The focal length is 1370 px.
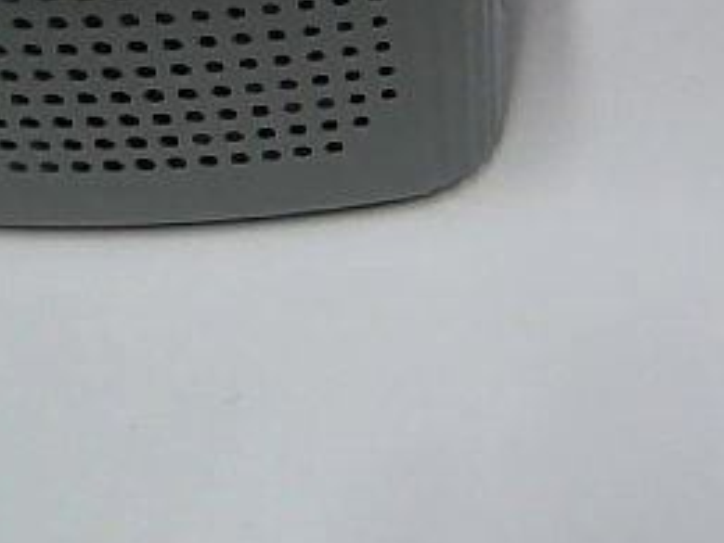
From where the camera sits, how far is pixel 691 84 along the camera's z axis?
1.671ft

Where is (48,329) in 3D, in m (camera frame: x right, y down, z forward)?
(-0.101, 0.019, 0.468)

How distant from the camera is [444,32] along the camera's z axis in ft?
1.396

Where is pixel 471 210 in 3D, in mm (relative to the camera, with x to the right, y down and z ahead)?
(38, -22, 481)

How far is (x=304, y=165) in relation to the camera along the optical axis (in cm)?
45.9

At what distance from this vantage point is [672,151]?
1.601 feet

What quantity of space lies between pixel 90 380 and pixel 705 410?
19.5 centimetres

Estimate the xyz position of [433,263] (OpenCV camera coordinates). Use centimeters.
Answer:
(2.4, -0.3, 46.7)

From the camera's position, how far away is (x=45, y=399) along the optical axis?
1.476 ft

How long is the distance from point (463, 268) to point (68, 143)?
5.20 inches

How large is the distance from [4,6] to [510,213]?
6.92 inches

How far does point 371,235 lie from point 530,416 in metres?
0.094

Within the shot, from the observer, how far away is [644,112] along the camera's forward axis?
502 mm

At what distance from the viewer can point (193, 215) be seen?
479 millimetres

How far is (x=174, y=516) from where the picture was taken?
0.416 metres

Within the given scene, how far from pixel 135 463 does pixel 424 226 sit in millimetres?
126

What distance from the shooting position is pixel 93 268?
48.4 centimetres

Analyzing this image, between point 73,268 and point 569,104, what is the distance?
0.611ft
